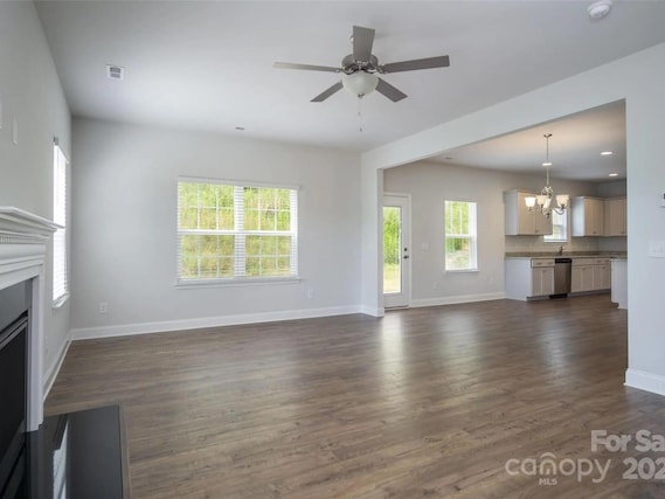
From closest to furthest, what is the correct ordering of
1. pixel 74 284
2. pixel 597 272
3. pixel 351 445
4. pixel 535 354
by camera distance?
pixel 351 445, pixel 535 354, pixel 74 284, pixel 597 272

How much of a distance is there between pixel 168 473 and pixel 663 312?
3.67 meters

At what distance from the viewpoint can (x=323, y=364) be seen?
392 cm

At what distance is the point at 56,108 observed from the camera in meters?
3.72

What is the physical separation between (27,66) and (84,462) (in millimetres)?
2445

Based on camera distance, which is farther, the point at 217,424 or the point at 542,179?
the point at 542,179

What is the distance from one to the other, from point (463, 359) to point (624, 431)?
1.66m

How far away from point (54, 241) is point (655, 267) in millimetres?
5187

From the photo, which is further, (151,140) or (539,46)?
(151,140)

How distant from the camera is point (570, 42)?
3086mm

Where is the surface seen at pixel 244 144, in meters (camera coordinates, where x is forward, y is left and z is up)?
(5.97, 1.32, 1.58)

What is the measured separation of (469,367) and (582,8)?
300 cm

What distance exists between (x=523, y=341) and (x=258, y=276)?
3.76m

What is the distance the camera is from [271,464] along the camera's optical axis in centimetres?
213

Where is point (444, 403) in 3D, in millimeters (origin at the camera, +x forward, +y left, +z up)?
(2911, -830, -1140)

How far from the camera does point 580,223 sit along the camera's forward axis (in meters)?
9.56

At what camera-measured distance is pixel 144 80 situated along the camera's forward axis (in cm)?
385

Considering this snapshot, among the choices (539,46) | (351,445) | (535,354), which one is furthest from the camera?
(535,354)

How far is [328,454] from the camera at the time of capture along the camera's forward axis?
2.22 m

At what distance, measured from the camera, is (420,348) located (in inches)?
176

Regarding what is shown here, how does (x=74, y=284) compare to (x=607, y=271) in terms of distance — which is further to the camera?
(x=607, y=271)

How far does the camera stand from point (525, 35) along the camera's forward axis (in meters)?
2.99

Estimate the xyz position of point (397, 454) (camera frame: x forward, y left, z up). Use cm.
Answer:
(221, -37, -114)
